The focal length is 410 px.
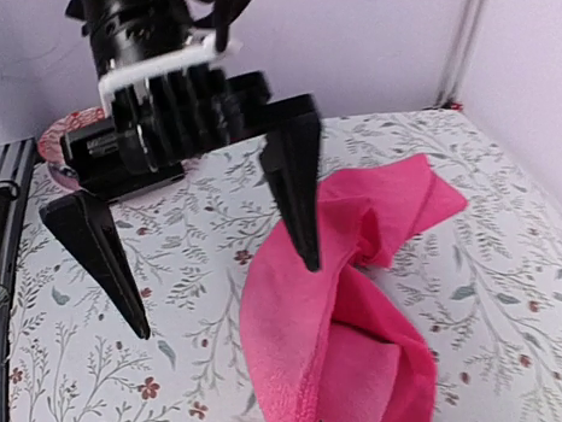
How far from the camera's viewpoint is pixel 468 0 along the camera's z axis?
0.599 m

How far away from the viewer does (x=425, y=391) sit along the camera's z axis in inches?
11.71

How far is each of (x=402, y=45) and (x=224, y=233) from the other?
457 mm

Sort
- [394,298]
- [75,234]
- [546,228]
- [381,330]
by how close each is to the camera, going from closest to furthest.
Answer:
[75,234], [381,330], [394,298], [546,228]

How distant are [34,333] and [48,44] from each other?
1.234 ft

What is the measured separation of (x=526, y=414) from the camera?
0.970ft

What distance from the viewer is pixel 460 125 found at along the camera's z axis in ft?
2.111

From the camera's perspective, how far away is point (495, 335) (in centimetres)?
35.8

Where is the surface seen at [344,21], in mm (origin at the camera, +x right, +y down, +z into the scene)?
(95, -296, 588)

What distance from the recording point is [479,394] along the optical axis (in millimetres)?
312

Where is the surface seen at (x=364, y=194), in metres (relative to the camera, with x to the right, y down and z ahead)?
(0.099, -0.019, 0.477)

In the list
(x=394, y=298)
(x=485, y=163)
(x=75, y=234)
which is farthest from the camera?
(x=485, y=163)

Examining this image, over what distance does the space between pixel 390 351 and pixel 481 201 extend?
294 millimetres

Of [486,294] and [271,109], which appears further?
[486,294]

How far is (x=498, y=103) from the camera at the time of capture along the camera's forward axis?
24.34 inches

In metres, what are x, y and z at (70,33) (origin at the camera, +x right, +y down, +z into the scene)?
(-0.283, -0.240, 0.470)

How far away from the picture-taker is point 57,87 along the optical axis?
51.6 centimetres

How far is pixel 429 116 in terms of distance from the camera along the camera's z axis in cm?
65.5

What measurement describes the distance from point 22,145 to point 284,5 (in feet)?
1.444

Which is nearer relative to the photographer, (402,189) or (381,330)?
(381,330)

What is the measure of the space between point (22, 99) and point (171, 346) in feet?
1.423

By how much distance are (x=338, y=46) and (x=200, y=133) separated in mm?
573
